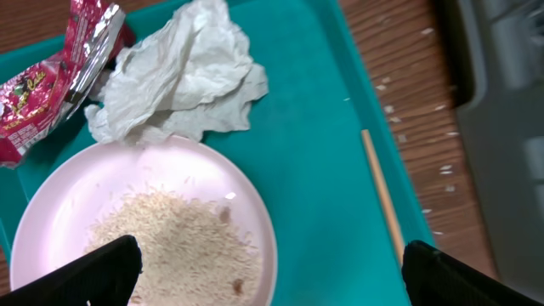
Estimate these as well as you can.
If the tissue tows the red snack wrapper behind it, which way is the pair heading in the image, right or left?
Right.

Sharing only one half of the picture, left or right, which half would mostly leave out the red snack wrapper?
Right.

